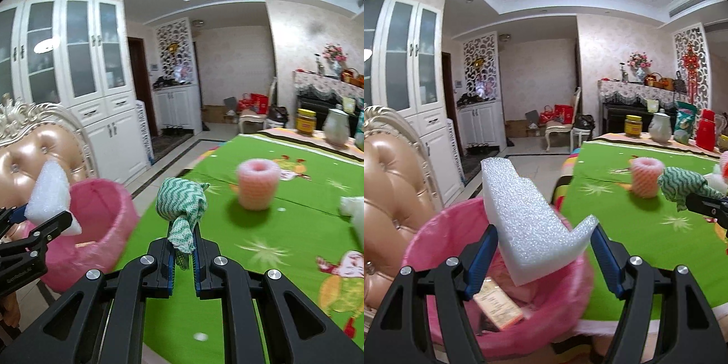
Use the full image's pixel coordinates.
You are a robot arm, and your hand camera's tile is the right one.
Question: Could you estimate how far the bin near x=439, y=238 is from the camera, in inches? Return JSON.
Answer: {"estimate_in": 8.8}

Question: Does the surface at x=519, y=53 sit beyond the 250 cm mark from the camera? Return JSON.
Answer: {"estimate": true}

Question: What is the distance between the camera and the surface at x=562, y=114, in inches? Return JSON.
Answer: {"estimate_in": 106.6}

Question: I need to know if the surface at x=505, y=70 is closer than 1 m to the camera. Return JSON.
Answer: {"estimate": false}

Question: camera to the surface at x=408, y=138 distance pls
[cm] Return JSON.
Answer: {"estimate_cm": 37.6}

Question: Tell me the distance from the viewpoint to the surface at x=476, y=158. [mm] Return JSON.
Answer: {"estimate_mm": 2887}

